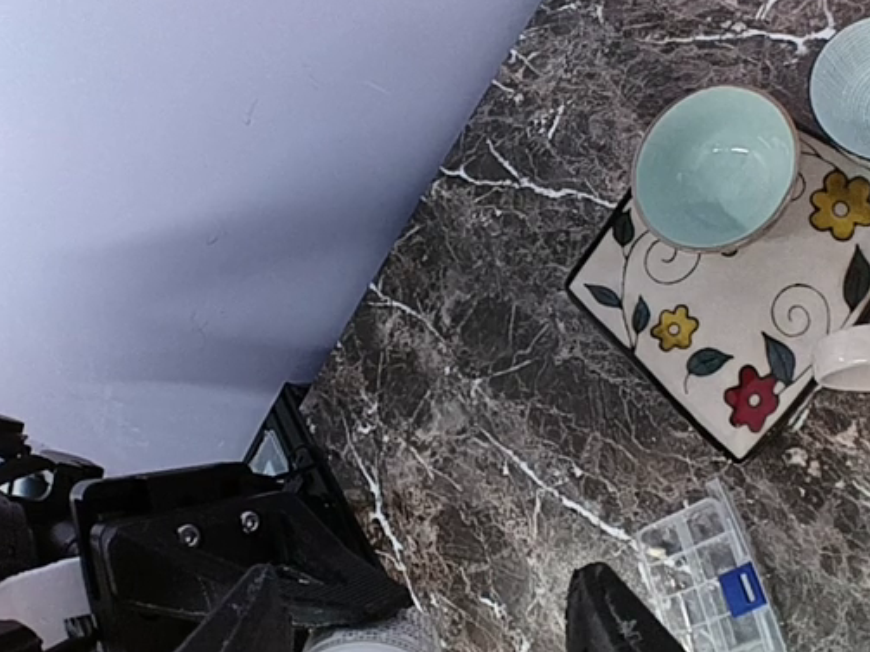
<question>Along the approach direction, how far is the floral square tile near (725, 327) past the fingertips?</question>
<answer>261 mm.</answer>
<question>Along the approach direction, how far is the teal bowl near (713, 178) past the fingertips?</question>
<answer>311 mm.</answer>
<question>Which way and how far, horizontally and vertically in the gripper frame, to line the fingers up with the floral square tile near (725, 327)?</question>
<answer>Right: 201 mm, down: 92 mm.</answer>
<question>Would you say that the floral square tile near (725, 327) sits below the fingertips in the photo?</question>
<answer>No.</answer>
